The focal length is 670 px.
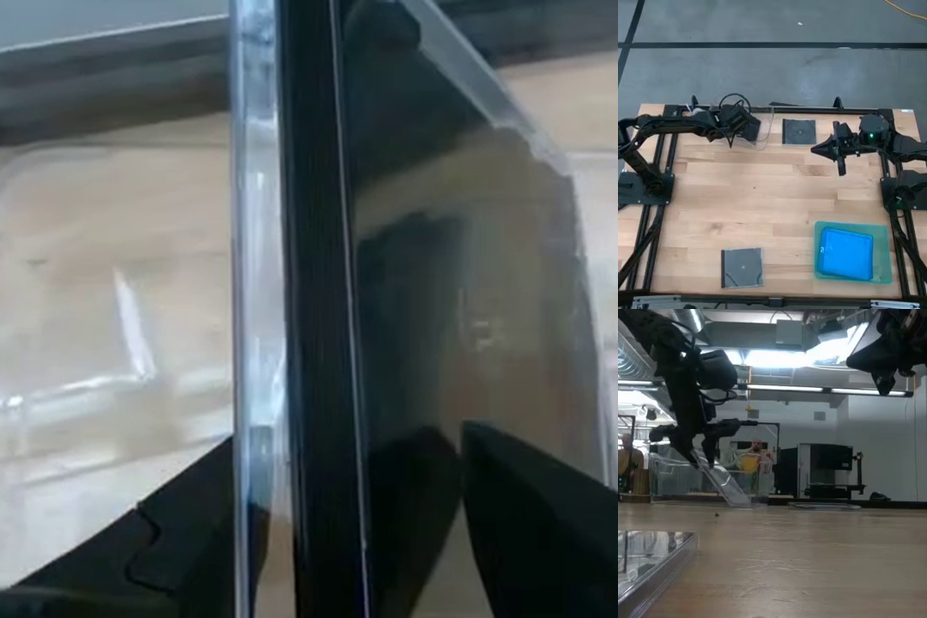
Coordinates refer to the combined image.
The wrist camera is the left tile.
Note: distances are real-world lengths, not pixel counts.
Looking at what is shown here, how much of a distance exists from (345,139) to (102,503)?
0.133m

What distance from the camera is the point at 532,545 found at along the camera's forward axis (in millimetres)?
77

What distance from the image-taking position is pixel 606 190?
223mm

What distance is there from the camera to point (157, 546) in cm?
6.5

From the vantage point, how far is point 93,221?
209 mm

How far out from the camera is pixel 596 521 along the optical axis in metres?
0.070

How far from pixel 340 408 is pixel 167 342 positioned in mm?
124

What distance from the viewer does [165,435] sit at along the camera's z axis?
0.191 meters

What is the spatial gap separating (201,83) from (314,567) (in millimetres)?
181

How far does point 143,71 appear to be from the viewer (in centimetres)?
21.4

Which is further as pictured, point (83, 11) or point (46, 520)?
point (83, 11)

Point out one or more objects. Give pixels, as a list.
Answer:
- dark jewel case (441,268)

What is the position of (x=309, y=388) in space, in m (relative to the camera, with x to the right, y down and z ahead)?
(0.000, 0.010, 0.084)

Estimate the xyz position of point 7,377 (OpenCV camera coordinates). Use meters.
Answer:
(-0.089, 0.020, 0.192)

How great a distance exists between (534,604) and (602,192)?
0.580 feet

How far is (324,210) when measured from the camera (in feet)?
0.305

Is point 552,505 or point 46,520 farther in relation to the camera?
point 46,520

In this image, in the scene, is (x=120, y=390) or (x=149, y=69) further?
(x=149, y=69)
